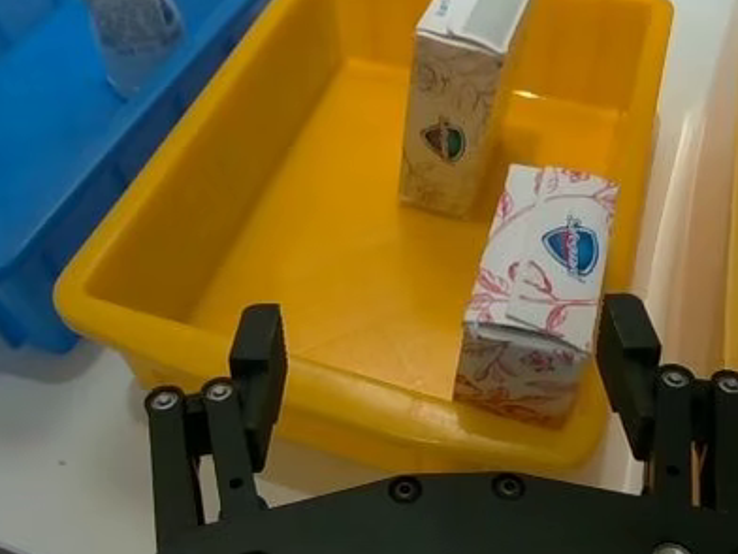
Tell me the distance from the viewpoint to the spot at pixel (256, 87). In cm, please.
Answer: 31.8 centimeters
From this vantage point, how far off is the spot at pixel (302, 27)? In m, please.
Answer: 0.343 meters
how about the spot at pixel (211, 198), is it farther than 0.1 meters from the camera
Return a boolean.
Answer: true
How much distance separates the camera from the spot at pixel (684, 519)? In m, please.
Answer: 0.113 meters
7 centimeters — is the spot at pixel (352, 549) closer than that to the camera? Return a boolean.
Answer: false
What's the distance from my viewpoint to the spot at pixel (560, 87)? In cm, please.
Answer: 36.8 centimeters
